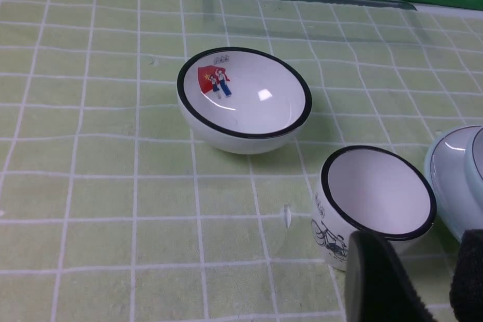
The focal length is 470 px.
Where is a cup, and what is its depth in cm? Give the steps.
Position in the image: (374, 196)
Edges: (311, 219), (427, 183)
Size in the image = sqrt((427 - 311)**2 + (219 - 183)**2) = 121 px
True size ~ 8.1 cm
Distance = focal length * true size / size in the image = 470 * 8.1 / 121 = 31.5 cm
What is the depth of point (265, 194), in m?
0.378
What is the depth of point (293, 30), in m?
0.537
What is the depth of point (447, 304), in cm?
34.0
